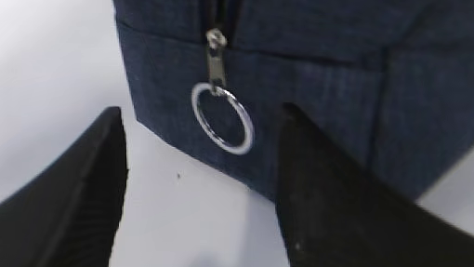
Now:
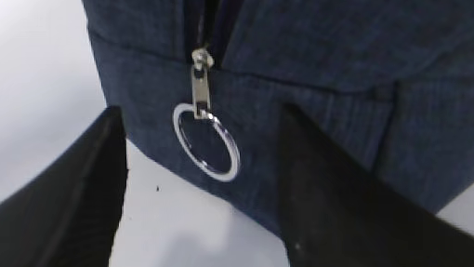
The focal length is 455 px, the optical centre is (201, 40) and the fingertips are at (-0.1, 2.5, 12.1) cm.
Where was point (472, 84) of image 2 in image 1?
[449, 52]
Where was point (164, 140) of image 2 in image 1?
[183, 124]
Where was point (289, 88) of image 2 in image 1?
[292, 62]
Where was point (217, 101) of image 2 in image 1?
[231, 79]
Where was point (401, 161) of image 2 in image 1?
[395, 128]
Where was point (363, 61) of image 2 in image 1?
[352, 28]
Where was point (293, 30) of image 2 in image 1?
[290, 2]
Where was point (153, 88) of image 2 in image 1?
[174, 71]
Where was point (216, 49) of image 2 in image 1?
[227, 28]
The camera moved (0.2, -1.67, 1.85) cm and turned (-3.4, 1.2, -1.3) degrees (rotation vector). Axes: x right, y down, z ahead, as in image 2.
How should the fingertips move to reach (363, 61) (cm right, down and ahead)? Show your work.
Same point in image 1: (352, 28)
Lens distortion: small
Without the rotation = (352, 28) rotated by (3.4, -1.2, 1.3) degrees = (342, 4)
Parallax in y = 4 - 61 = -57 px
Pixels from centre = 4 - 40 = -36 px
Depth = (focal length × move down - pixels from centre × move ahead) / parallax = (455 × (-1.67) - (-36) × 1.85) / (-57) = (-759.85 - (-66.6)) / (-57) = -693.25 / (-57) = 12.2 cm
Right of the camera = (x - centre x) × depth / focal length = (363 - 201) × 12.2 / 455 = 4.3 cm
Down from the camera = (y - centre y) × depth / focal length = (61 - 40) × 12.2 / 455 = 0.6 cm
From the fingertips = (right, down, depth) - fingertips = (4.3, 0.6, 12.2) - (-0.1, 2.5, 12.1) = (4.4, -1.9, 0.1) cm
Would the fingertips close on that exact spot? maybe
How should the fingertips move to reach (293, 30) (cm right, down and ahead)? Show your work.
Same point in image 1: (290, 2)
Lens distortion: small
Without the rotation = (290, 2) rotated by (3.4, -1.2, 1.3) degrees = (282, -23)
Parallax in y = -23 - 30 = -53 px
Pixels from centre = -23 - 40 = -63 px
Depth = (focal length × move down - pixels from centre × move ahead) / parallax = (455 × (-1.67) - (-63) × 1.85) / (-53) = (-759.85 - (-116.55)) / (-53) = -643.3 / (-53) = 12.1 cm
Right of the camera = (x - centre x) × depth / focal length = (293 - 201) × 12.1 / 455 = 2.4 cm
Down from the camera = (y - centre y) × depth / focal length = (30 - 40) × 12.1 / 455 = -0.3 cm
From the fingertips = (right, down, depth) - fingertips = (2.4, -0.3, 12.1) - (-0.1, 2.5, 12.1) = (2.5, -2.8, 0.0) cm
Would the fingertips close on that exact spot? no
